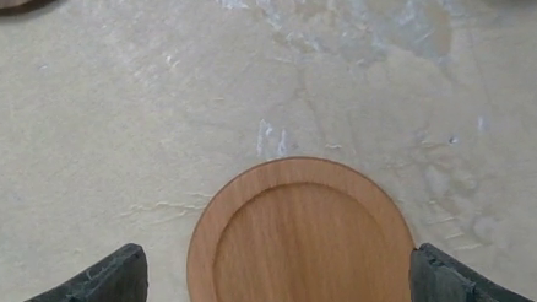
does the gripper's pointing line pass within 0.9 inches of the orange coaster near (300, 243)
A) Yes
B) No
B
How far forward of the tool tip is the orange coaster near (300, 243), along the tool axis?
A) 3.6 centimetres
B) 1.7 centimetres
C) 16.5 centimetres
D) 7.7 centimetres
A
